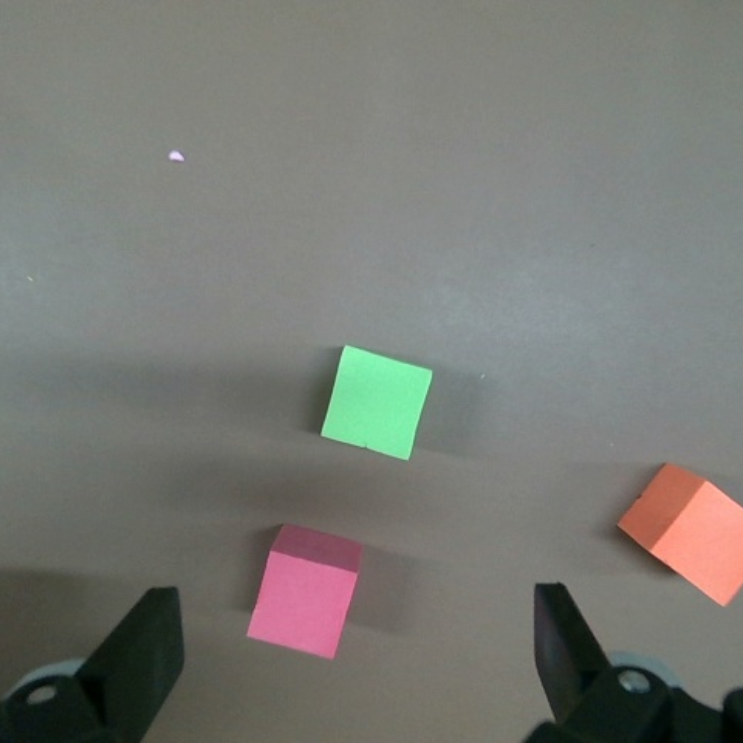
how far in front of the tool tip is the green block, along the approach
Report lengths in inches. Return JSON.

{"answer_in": 8.5}

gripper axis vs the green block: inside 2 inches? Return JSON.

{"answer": true}

